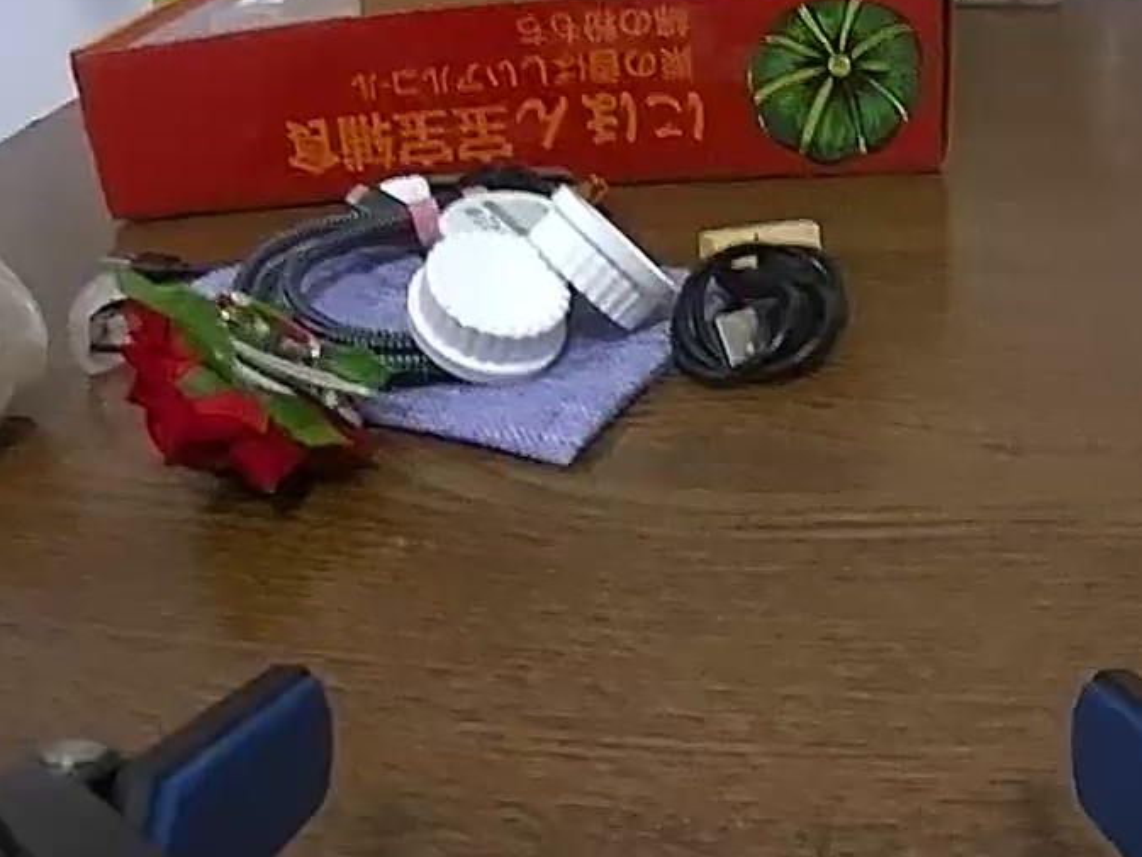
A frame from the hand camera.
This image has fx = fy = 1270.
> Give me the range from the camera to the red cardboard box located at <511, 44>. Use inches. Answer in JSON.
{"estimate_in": 16.4}
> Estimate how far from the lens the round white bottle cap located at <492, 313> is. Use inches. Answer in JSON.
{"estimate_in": 12.0}
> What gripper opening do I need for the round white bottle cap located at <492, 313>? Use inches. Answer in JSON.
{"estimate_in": 1.6}
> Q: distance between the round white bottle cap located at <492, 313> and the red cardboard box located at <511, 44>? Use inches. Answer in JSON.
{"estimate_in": 5.9}
